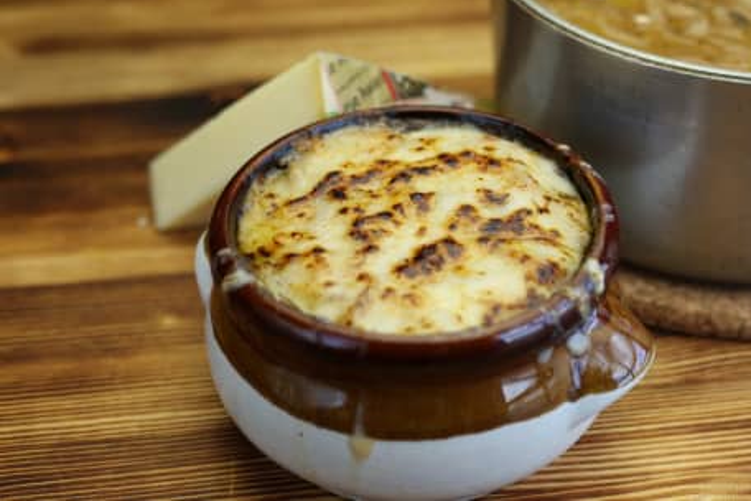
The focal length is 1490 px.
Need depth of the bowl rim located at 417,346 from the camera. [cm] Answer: 38.4 centimetres
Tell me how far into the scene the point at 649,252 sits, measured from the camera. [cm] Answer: 51.3 centimetres
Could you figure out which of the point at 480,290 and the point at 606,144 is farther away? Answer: The point at 606,144
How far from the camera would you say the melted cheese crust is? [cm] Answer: 42.7 centimetres
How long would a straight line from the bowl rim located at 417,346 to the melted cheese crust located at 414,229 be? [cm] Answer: 5.3 centimetres
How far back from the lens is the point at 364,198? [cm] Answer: 43.8 centimetres
